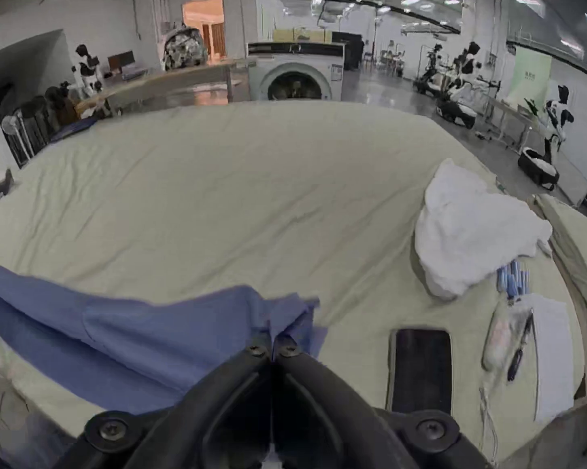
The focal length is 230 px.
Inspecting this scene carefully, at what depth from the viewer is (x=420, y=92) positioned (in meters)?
4.896

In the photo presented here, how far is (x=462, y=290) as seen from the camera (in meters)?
0.253

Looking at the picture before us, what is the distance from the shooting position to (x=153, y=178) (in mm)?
440

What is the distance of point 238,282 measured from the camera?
284 mm

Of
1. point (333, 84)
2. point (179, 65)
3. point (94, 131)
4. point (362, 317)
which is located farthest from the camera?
point (333, 84)

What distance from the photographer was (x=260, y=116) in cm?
69.8

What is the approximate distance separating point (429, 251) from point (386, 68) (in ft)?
26.142

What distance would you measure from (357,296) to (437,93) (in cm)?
669.5

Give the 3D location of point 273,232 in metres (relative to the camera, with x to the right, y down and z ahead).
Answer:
(-0.030, -0.003, 0.343)

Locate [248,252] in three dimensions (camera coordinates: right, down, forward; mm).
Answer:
(-63, 25, 318)

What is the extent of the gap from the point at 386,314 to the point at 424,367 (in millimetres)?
81

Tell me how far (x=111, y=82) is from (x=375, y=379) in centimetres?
638.5

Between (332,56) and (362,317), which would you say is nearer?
(362,317)

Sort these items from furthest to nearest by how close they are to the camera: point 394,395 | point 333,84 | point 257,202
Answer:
1. point 333,84
2. point 257,202
3. point 394,395

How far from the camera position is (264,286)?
282 millimetres

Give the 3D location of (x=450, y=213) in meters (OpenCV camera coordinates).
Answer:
(0.284, -0.037, 0.356)

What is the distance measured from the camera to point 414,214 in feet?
1.239

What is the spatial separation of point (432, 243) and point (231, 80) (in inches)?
58.54

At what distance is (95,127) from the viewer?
78.2 cm

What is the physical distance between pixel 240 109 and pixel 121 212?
60.3 cm

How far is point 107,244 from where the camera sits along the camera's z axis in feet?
1.022

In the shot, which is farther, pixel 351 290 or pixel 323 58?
pixel 323 58

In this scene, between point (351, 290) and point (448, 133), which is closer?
point (351, 290)
